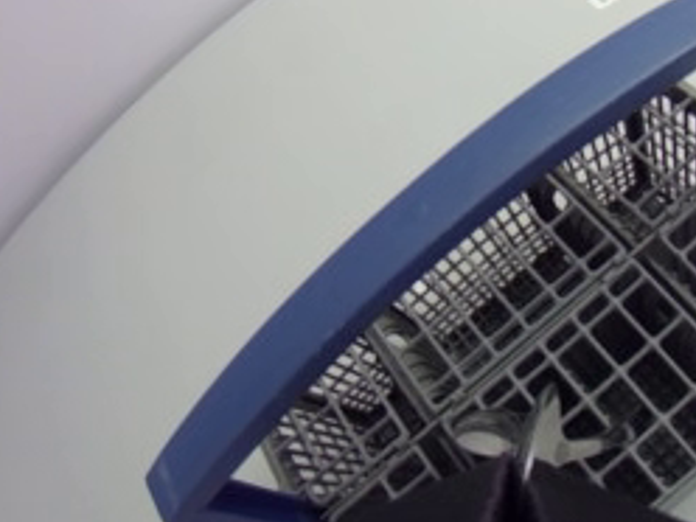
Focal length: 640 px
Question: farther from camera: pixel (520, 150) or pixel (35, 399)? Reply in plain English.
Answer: Pixel (35, 399) is deeper.

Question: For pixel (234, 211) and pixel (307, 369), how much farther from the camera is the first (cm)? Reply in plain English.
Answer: Around 34.6cm, I think.

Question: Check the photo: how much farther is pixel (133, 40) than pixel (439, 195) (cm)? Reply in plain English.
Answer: Around 45.2cm deeper.

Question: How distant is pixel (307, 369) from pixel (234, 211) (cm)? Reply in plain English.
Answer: ~36.0cm

